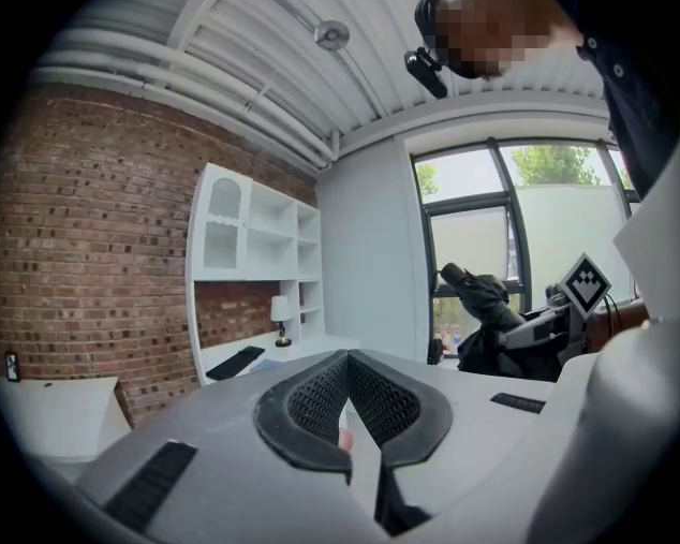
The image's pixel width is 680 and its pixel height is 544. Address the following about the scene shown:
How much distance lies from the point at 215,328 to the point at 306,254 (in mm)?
974

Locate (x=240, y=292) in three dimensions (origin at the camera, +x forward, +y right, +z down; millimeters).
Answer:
(1125, -756, 157)

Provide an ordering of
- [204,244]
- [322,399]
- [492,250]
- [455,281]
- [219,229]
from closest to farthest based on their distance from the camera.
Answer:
[322,399]
[455,281]
[204,244]
[219,229]
[492,250]

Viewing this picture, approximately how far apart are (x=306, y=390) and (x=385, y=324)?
1.467m

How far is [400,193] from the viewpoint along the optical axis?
4.468ft

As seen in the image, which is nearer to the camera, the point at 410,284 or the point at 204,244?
the point at 204,244

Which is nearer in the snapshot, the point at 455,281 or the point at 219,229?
the point at 455,281

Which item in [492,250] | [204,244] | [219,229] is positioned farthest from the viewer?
[492,250]

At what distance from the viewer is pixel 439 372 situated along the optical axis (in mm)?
65

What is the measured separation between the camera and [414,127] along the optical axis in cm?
123.4

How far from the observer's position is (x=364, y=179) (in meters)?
1.552

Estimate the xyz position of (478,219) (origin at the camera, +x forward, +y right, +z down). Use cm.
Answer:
(128.3, 139.3, -52.7)

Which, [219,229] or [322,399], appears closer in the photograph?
[322,399]

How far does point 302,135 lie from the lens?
45.60 inches

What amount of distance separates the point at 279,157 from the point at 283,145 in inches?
8.09

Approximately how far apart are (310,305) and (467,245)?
165.3 cm

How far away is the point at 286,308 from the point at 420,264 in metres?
1.132

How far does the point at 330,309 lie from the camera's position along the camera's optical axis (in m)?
1.701

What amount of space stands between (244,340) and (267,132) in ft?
5.669

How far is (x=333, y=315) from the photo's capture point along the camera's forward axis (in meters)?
1.686

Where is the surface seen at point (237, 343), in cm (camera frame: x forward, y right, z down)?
(98.4, -72.2, 50.8)

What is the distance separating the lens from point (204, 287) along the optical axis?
2.964 ft

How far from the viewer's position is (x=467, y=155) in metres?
1.261
